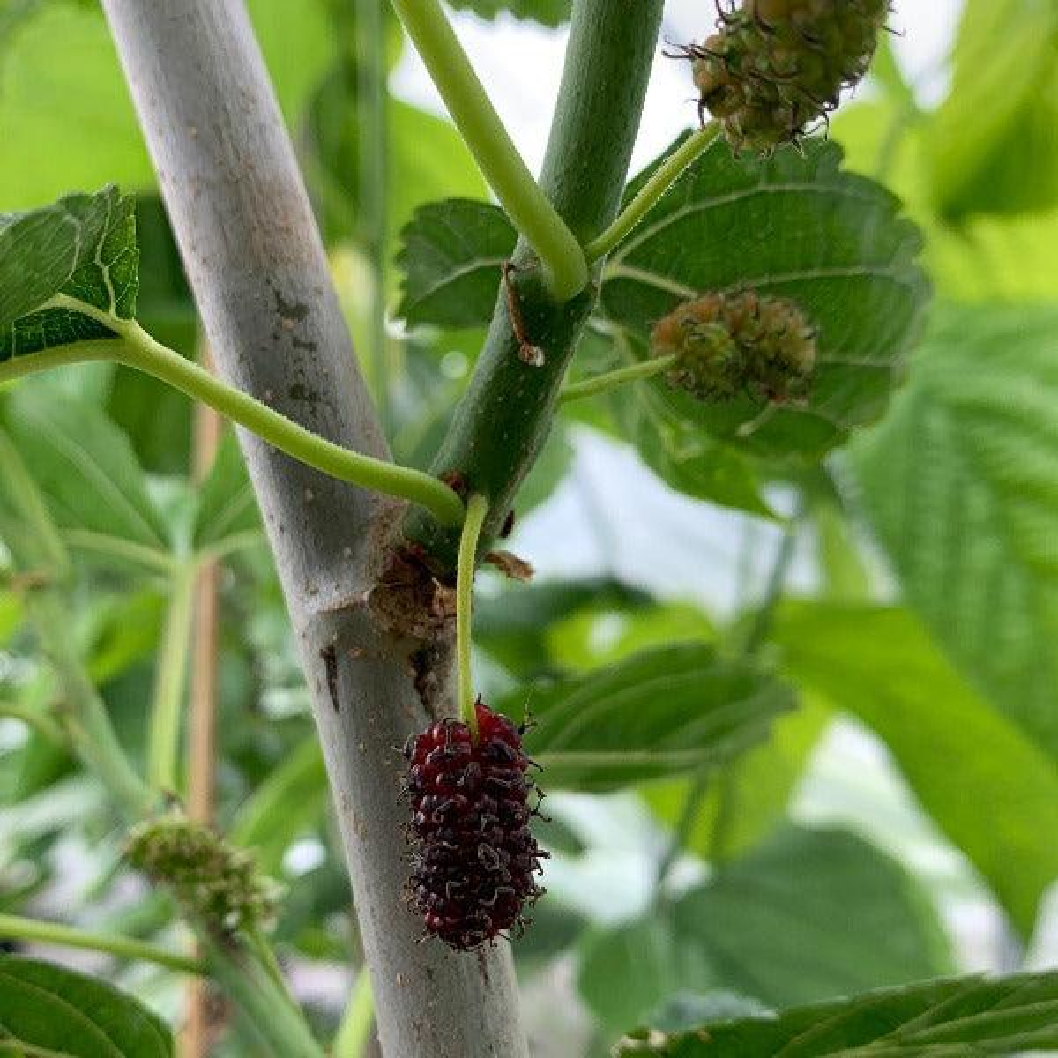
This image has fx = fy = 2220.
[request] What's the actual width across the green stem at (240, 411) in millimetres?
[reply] 3 millimeters
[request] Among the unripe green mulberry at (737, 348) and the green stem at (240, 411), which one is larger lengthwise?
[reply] the green stem
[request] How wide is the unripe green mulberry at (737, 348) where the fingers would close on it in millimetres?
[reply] 11 millimeters
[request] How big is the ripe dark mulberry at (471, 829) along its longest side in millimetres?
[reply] 24 millimeters
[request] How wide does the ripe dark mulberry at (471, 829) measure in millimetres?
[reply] 11 millimeters
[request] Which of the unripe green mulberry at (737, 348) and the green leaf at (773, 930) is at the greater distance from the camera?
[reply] the green leaf
